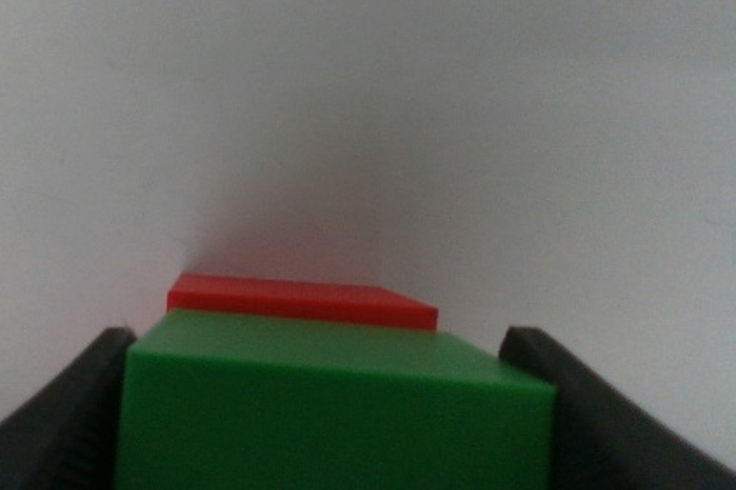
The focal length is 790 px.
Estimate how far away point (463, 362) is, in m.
0.12
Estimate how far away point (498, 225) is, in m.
0.20
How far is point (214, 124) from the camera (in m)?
0.19
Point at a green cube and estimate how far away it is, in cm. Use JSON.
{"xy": [277, 403], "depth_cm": 10.6}
